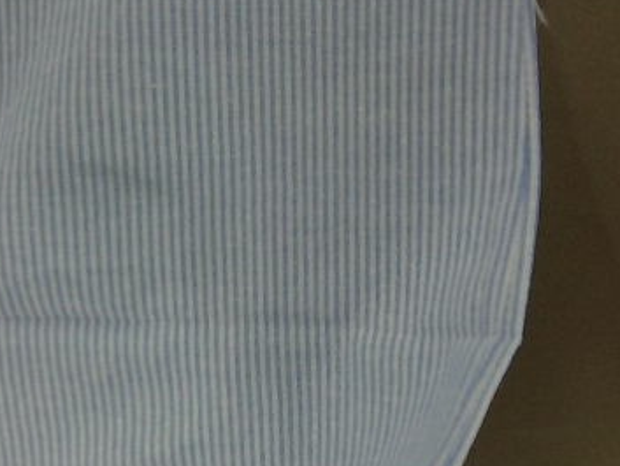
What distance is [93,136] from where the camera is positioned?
19.5 cm

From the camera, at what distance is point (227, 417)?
204mm

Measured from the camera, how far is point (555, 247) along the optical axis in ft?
0.65

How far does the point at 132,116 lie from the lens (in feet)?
0.64

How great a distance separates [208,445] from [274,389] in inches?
0.88

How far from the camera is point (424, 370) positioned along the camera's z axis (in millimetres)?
199

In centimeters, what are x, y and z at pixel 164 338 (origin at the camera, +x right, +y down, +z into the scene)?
(-3.6, 2.6, 20.2)

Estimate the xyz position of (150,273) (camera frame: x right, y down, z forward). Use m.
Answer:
(-0.040, 0.010, 0.200)

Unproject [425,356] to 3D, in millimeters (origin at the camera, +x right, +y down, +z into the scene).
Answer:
(28, 30, 199)

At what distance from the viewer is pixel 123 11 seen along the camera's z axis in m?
0.19

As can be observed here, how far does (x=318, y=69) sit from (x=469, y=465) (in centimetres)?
10.4

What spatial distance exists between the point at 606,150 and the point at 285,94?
0.253 ft

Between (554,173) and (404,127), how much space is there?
3.7cm

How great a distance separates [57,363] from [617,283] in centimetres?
13.9

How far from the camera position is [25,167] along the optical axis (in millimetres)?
196

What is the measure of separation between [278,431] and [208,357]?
0.084 ft

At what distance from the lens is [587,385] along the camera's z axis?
0.656ft

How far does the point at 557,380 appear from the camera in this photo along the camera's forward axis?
20.0 centimetres
